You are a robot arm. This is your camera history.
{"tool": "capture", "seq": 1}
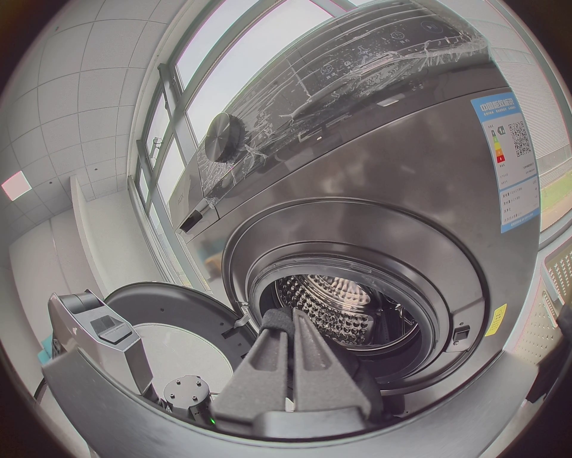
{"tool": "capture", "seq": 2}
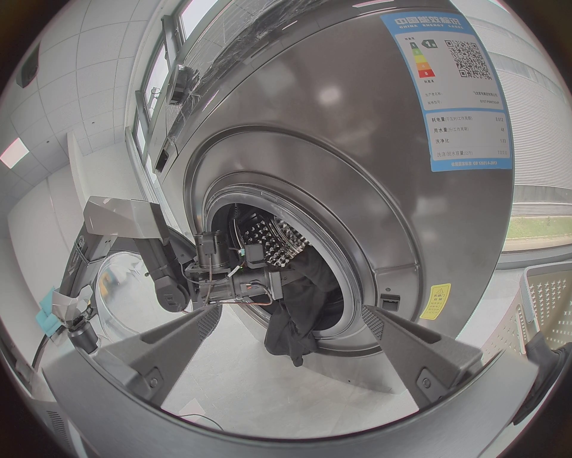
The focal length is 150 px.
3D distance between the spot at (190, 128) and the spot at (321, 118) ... 184 mm
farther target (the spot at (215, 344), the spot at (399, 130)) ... The spot at (215, 344)
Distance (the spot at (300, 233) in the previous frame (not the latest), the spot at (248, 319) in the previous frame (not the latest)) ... 266 mm
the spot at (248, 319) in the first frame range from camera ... 316 mm
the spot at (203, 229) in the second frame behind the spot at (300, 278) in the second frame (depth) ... 47 mm
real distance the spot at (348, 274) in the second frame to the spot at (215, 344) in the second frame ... 820 mm
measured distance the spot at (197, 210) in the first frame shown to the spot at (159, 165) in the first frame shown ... 2234 mm
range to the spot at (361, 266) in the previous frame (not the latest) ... 147 mm
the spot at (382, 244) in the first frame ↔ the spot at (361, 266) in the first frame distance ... 32 mm
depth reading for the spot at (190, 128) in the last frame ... 169 mm
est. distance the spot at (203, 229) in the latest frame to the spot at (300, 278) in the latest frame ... 231 mm
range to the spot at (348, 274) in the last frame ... 156 mm
